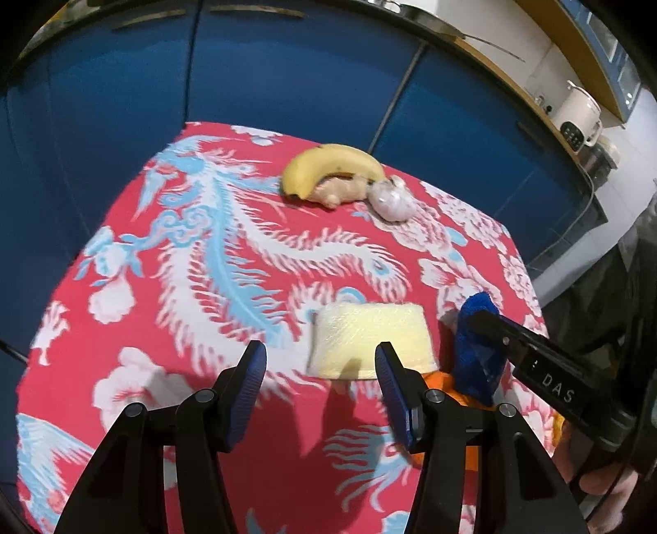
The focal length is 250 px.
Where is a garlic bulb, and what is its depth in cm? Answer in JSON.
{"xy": [390, 201], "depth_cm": 24.3}
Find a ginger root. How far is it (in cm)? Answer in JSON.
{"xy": [339, 191], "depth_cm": 23.7}
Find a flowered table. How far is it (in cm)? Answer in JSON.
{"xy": [164, 288], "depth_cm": 15.2}
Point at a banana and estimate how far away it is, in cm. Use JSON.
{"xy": [329, 166], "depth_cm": 25.3}
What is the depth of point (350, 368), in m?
0.148
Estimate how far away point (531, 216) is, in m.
0.641
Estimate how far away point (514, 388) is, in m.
0.193
